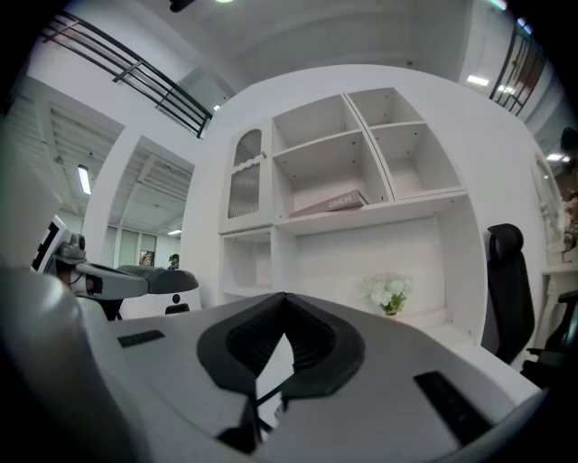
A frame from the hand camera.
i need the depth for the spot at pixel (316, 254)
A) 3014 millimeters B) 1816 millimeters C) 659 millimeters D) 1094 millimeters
C)
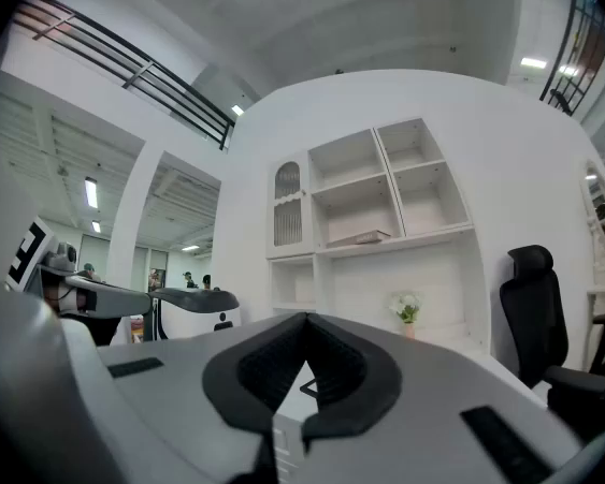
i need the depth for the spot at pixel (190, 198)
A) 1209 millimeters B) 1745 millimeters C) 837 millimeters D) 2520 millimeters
D)
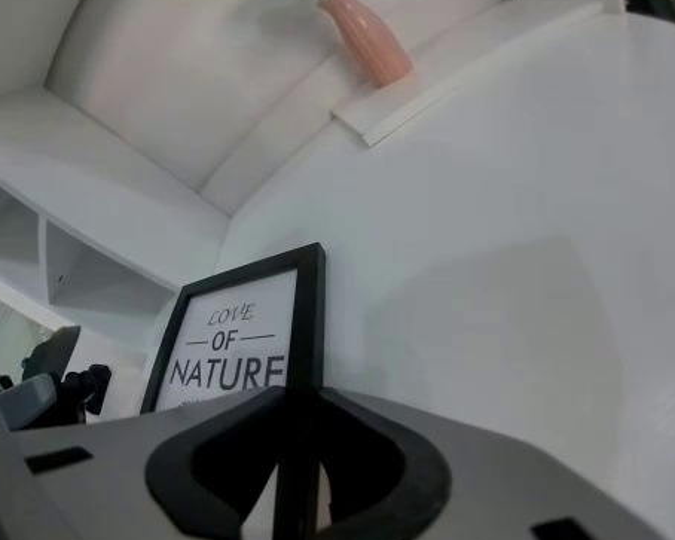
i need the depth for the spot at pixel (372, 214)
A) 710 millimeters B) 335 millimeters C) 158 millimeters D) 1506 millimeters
C)
